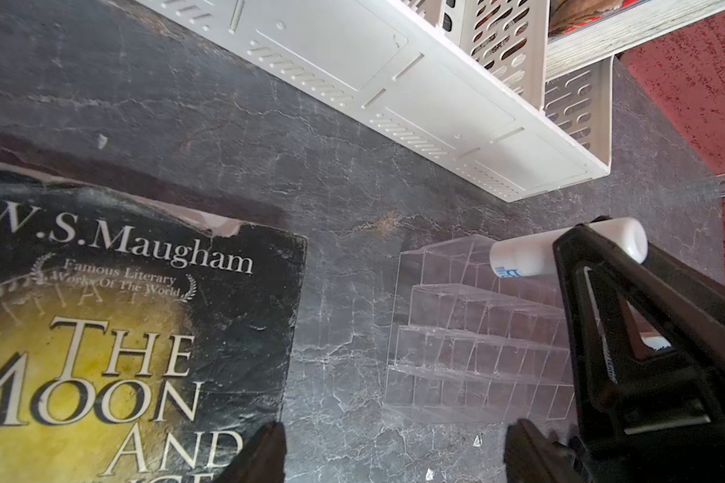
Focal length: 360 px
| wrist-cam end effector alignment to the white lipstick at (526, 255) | right: 0.063 m, then up: 0.004 m |
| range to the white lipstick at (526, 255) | 0.171 m |
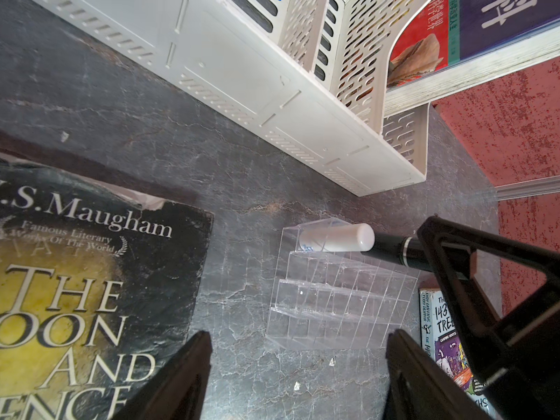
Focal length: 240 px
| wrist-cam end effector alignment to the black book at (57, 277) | left: 0.128 m, then up: 0.001 m |
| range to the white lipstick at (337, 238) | 0.177 m |
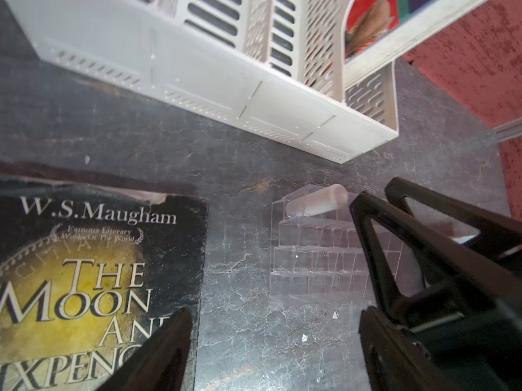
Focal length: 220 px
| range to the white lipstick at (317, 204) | 0.185 m |
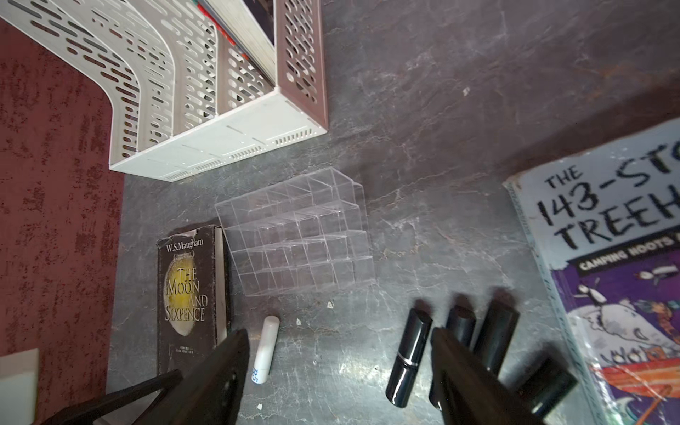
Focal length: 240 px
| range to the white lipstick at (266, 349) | 0.283 m |
